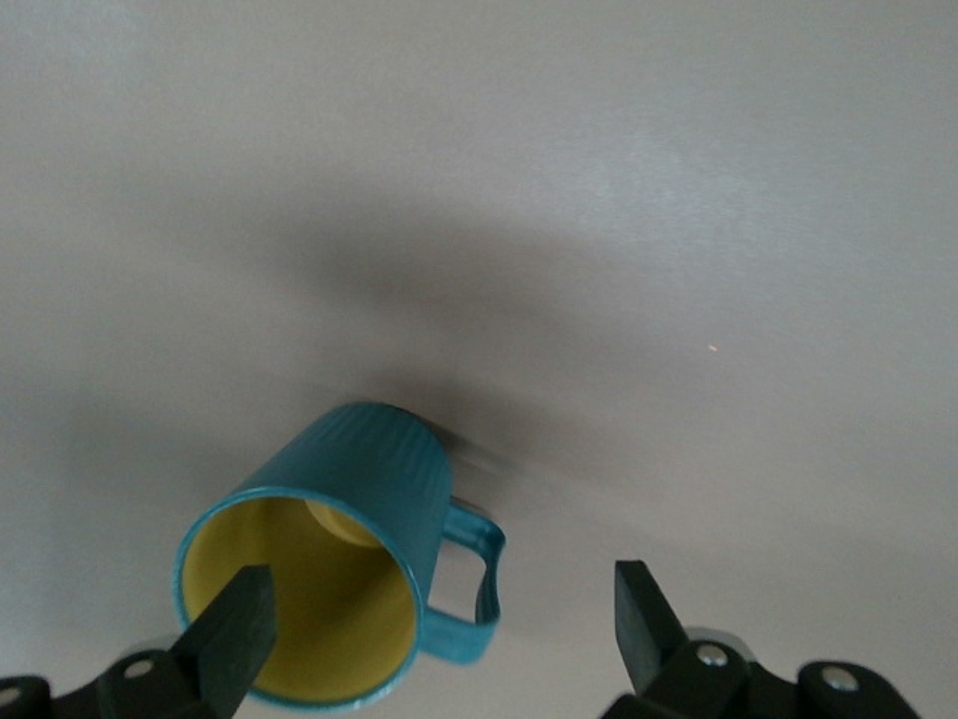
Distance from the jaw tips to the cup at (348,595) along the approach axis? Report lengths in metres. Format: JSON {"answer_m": 0.074}
